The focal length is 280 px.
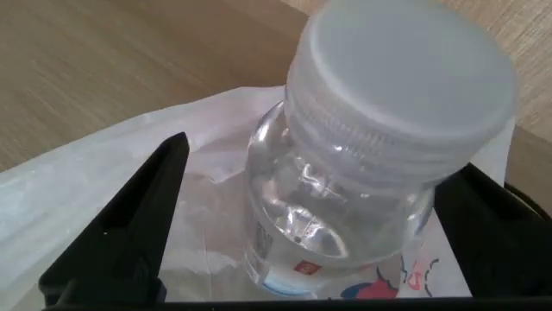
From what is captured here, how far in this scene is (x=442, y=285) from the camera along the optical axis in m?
0.201

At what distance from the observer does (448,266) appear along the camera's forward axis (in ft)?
0.681

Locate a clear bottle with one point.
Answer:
(362, 148)
